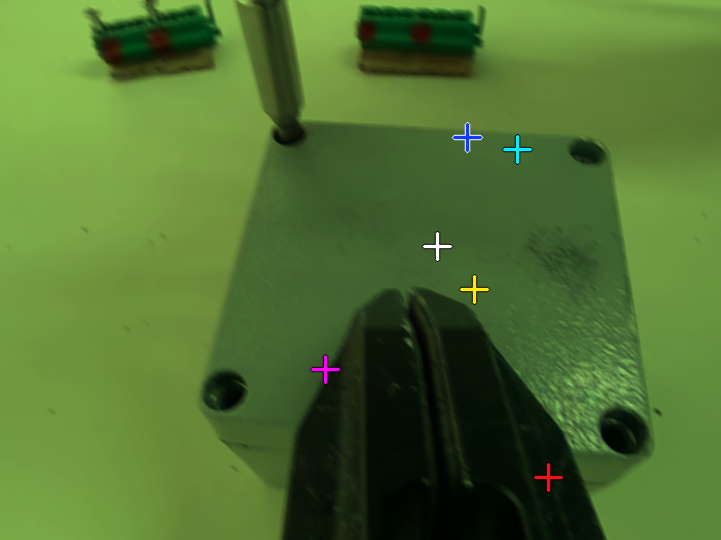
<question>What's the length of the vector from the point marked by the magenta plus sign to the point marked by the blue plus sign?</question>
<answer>Looks like 6.4 centimeters.</answer>
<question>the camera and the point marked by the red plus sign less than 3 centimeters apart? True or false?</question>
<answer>False.</answer>
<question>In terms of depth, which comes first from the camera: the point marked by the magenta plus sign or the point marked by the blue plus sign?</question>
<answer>The closer one is the point marked by the magenta plus sign.</answer>
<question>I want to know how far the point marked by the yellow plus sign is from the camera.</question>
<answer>I'd say 10.6 centimeters.</answer>
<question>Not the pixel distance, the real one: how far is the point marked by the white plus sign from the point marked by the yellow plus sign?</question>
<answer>They're about 1.2 centimeters apart.</answer>
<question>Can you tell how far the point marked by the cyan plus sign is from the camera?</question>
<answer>I'd say 12.5 centimeters.</answer>
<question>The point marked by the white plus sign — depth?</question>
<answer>Roughly 11.1 centimeters.</answer>
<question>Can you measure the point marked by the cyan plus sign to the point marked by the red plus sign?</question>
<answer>I'd say 8.2 centimeters.</answer>
